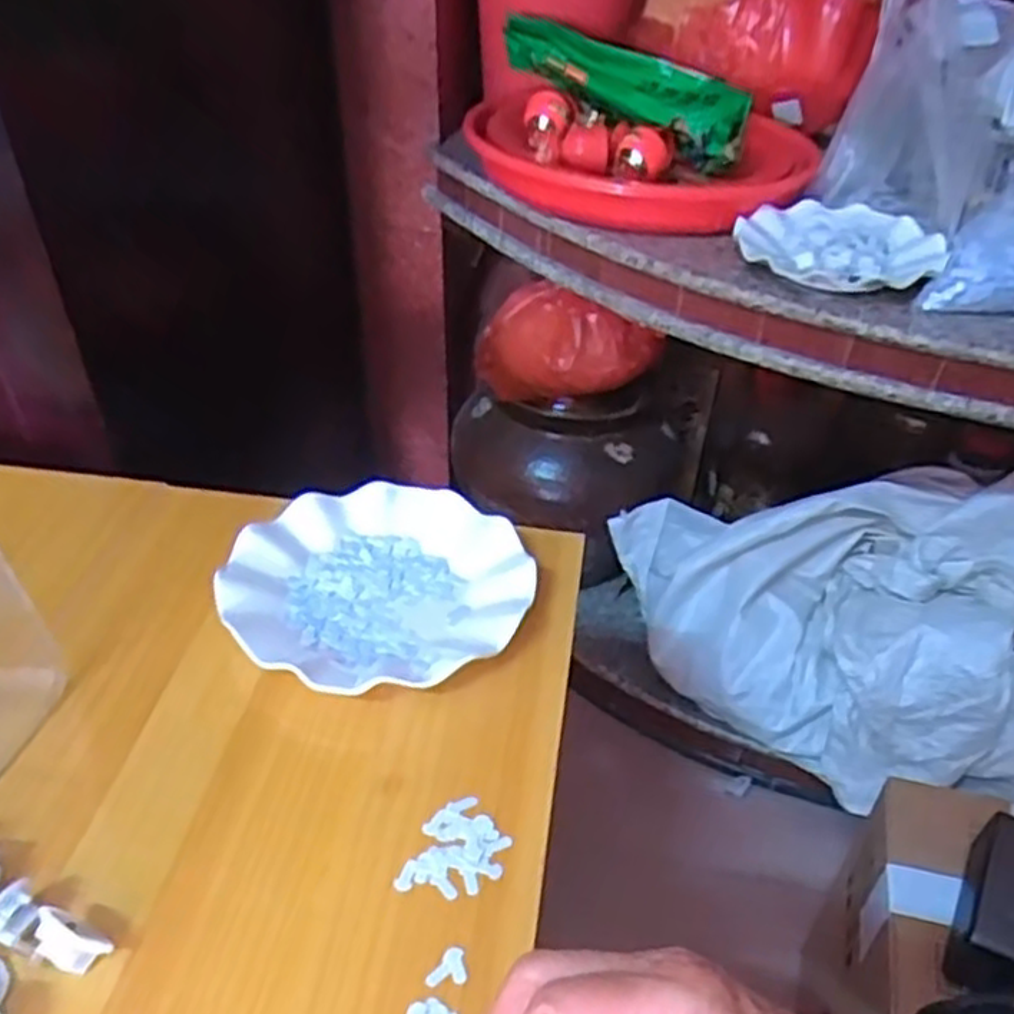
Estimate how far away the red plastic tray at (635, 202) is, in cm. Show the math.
Endpoints: (462, 135), (818, 171)
Actual size ≈ 36.6 cm
Size in the image = sqrt((818 - 462)^2 + (171 - 135)^2) = 358 px
Focal length ≈ 900 px
Distance = focal length * actual size / size in the image = 900 * 36.6 / 358 = 92.0 cm
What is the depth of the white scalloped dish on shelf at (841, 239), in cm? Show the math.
Endpoints: (732, 235), (946, 260)
Actual size ≈ 19.5 cm
Size in the image = sqrt((946 - 732)^2 + (260 - 235)^2) = 215 px
Distance = focal length * actual size / size in the image = 900 * 19.5 / 215 = 81.6 cm
